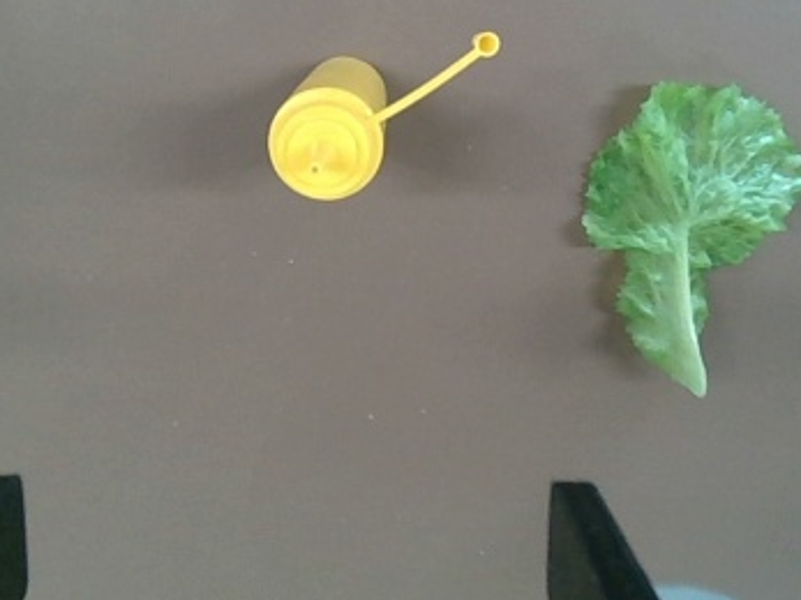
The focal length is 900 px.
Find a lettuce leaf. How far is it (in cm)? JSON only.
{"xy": [700, 178], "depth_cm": 48.7}
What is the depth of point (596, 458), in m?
0.550
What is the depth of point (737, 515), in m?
0.556
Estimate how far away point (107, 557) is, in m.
0.580
